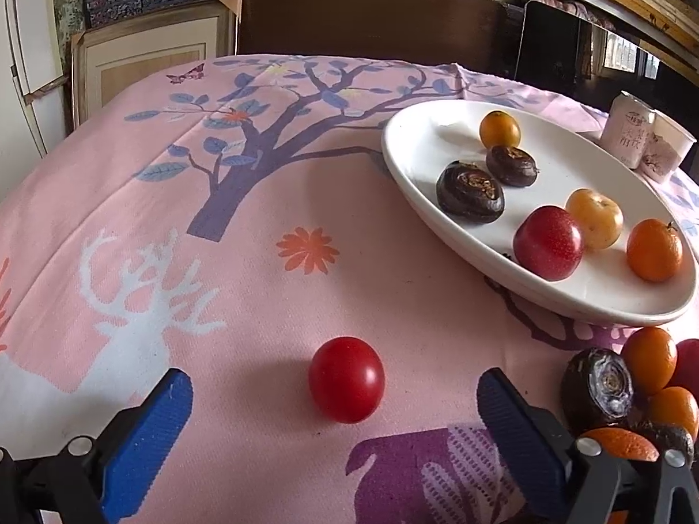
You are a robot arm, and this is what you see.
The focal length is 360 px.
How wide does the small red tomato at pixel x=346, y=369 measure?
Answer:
About 2.7 centimetres.
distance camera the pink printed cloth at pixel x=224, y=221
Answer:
Approximately 20.2 centimetres.
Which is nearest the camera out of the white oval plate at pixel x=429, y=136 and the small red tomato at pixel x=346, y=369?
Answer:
That would be the small red tomato.
